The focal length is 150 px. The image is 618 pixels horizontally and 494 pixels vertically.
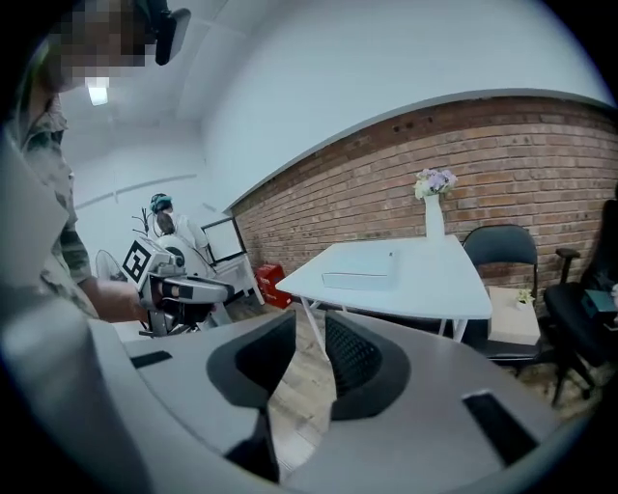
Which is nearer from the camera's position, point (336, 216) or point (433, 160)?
point (433, 160)

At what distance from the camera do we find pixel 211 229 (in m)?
1.533

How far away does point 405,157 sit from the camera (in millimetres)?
664

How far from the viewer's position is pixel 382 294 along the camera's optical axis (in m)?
0.419

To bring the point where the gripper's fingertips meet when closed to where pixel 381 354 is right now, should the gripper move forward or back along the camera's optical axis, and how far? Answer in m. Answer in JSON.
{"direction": "back", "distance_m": 0.052}

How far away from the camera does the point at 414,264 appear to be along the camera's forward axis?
51.4 centimetres

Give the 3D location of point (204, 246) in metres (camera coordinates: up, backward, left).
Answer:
(-0.035, -1.046, 0.879)

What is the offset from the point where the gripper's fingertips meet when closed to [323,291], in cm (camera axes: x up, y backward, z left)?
(-13.8, -43.8, -5.3)

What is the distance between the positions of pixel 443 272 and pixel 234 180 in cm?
199.7

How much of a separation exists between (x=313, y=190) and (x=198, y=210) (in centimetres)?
198.2

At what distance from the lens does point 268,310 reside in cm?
181.8

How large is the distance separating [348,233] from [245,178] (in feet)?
3.899

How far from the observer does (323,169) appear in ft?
3.298

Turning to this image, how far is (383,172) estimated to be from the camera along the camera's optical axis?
0.767m

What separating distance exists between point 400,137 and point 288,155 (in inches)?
29.45

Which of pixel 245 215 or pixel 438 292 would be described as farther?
pixel 245 215

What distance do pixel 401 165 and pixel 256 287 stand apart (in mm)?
2060

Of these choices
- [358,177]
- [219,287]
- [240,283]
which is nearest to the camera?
[219,287]

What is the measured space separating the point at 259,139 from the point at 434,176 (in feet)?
4.364

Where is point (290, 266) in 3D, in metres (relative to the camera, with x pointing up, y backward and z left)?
(-0.282, -1.652, 0.241)

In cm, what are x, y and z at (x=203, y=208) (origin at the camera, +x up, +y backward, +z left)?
(53.6, -200.6, 173.0)

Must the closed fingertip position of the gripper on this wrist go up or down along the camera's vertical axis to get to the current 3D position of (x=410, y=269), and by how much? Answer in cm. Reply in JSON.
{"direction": "down", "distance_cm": 5.2}

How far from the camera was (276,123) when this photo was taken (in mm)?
937

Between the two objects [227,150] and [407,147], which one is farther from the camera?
[227,150]

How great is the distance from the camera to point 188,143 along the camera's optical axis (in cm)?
174.1

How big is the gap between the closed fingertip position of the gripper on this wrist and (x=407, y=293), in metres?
0.417

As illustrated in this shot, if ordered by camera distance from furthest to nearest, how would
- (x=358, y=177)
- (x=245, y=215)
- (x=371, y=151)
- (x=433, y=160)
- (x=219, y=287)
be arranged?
(x=245, y=215) > (x=358, y=177) > (x=371, y=151) > (x=433, y=160) > (x=219, y=287)
